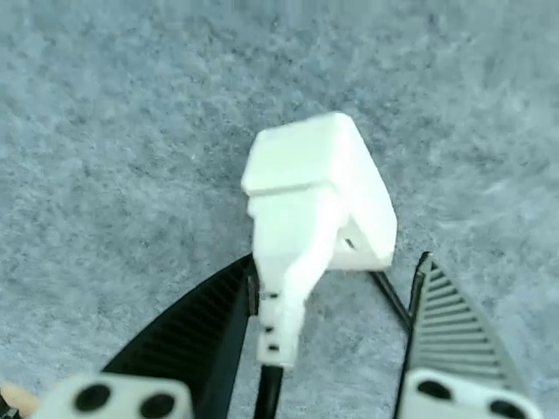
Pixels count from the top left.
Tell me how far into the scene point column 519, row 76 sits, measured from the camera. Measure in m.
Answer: Estimated at 0.110 m.
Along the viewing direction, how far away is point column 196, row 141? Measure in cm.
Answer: I'd estimate 13.0 cm.
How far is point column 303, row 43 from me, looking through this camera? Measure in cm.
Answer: 11.2 cm, roughly.
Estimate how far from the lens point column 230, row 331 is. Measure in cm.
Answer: I'd say 10.0 cm.
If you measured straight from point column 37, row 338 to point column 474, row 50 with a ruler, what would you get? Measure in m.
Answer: Somewhere around 0.214 m.
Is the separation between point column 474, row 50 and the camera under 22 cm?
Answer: Yes.
